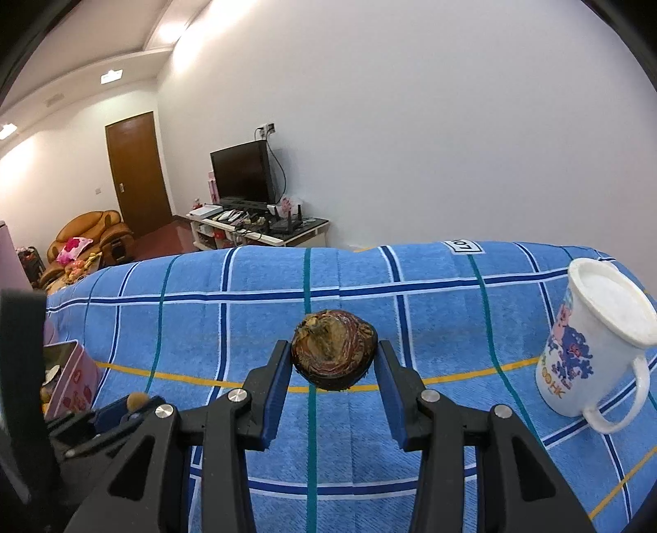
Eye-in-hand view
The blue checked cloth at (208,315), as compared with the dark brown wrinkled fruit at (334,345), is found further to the left in the image.
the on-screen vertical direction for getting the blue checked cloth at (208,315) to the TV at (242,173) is up
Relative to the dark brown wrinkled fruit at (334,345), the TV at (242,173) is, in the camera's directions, 654 millimeters left, 831 millimeters up and 1539 millimeters forward.
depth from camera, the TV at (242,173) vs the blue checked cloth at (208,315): farther
